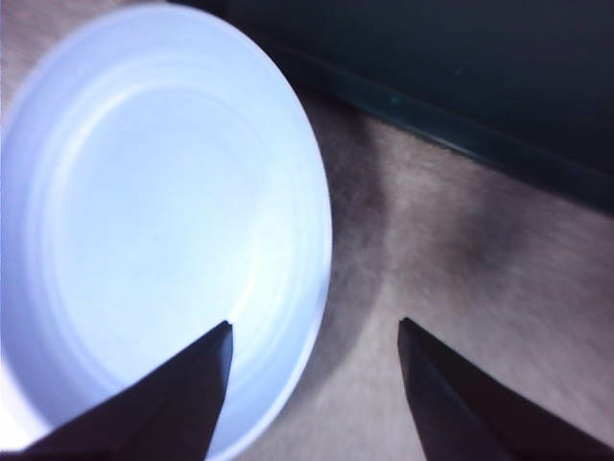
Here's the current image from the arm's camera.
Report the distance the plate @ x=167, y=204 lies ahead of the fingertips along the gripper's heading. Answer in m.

0.092 m

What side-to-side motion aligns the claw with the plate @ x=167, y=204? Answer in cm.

Left: 7.1 cm

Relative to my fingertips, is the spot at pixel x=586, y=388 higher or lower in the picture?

Lower

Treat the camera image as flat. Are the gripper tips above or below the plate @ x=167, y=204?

Below

